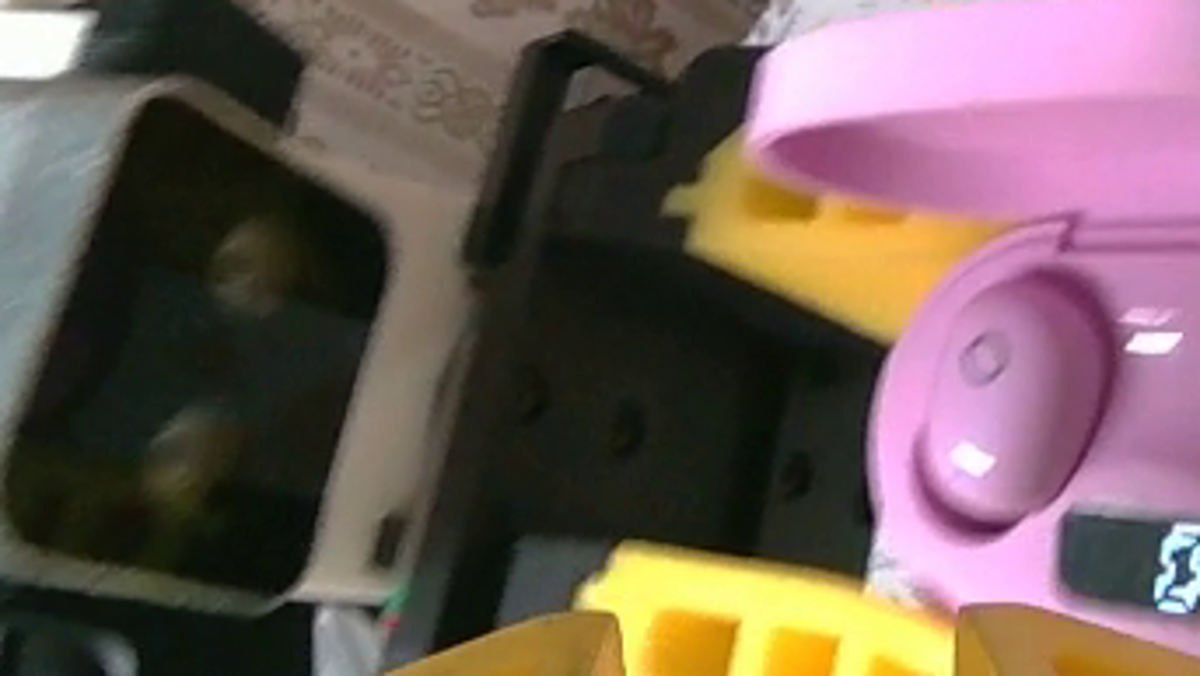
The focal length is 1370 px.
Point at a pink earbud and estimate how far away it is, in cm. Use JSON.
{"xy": [1016, 404], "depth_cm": 11.9}
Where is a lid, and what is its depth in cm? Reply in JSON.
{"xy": [1054, 96], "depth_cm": 9.1}
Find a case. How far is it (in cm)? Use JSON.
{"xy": [1194, 415], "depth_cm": 11.4}
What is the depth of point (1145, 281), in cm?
12.1
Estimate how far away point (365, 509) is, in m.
0.164
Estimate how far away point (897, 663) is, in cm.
12.5
